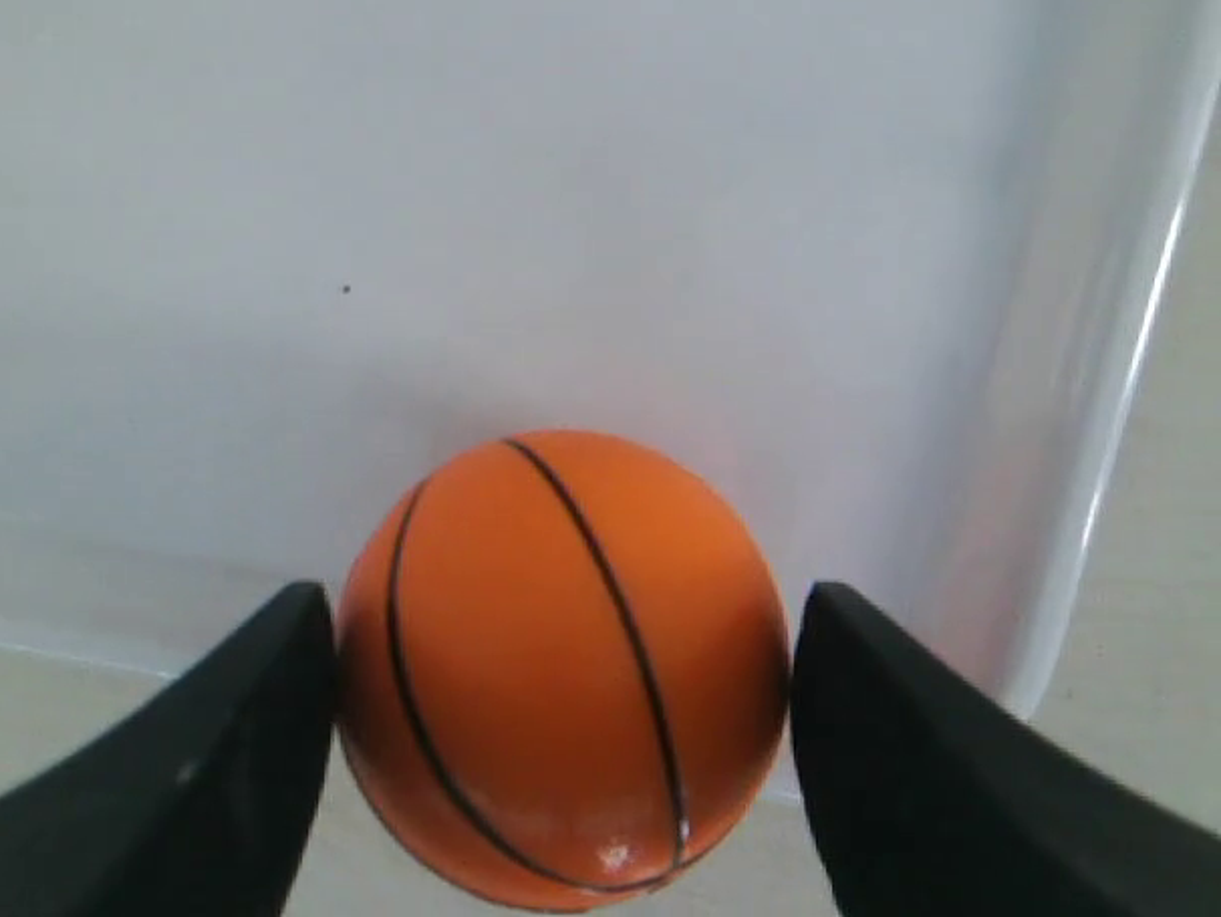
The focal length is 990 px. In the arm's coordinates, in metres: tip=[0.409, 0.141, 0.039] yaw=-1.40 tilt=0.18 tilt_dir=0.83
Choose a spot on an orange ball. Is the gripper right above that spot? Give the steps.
Orange ball: at (565, 633)
Spot straight below the gripper: (569, 656)
Offset right in the picture ≈ 0.001 m
Offset up in the picture ≈ 0.010 m
Picture right, in the arm's axes = (cos(yaw), sin(yaw)) = (cos(-1.40), sin(-1.40)) = (0.170, -0.985)
Picture up, in the arm's axes = (-sin(yaw), cos(yaw)) = (0.985, 0.170)
Move = offset right × picture right + offset up × picture up = 0.001 × (0.170, -0.985) + 0.010 × (0.985, 0.170) = (0.010, 0.001) m
Target = tip + move = (0.409, 0.141) + (0.010, 0.001) = (0.419, 0.142) m
Length of the move = √(0.010² + 0.001²) = 0.010 m
Lined up (within 0.02 m)? 0.010 < 0.02, so yes
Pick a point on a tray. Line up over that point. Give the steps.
Tray: at (297, 226)
Spot straight below the gripper: (569, 656)
Offset right in the picture ≈ -0.048 m
Offset up in the picture ≈ 0.048 m
Picture right, in the arm's axes = (cos(yaw), sin(yaw)) = (cos(-1.40), sin(-1.40)) = (0.170, -0.985)
Picture up, in the arm's axes = (-sin(yaw), cos(yaw)) = (0.985, 0.170)
Move = offset right × picture right + offset up × picture up = -0.048 × (0.170, -0.985) + 0.048 × (0.985, 0.170) = (0.039, 0.055) m
Target = tip + move = (0.409, 0.141) + (0.039, 0.055) = (0.448, 0.196) m
Length of the move = √(0.039² + 0.055²) = 0.067 m
Already lined up (within 0.02 m)? 0.067 ≥ 0.02, so no
